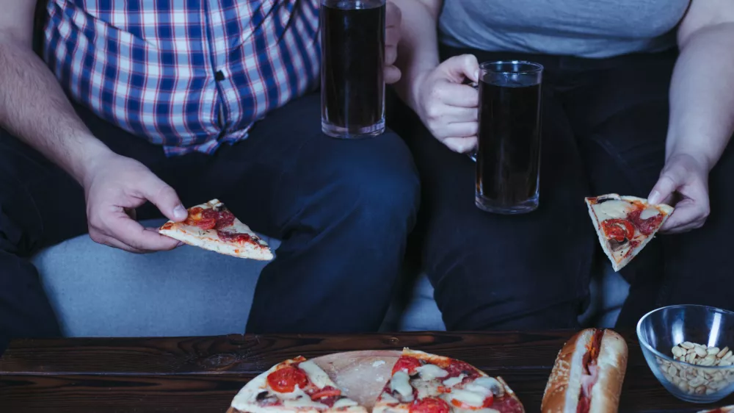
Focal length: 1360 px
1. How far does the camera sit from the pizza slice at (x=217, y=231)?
155.7 cm
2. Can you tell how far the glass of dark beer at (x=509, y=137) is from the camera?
150.0 cm
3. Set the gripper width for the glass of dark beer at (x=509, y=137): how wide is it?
6.8 cm
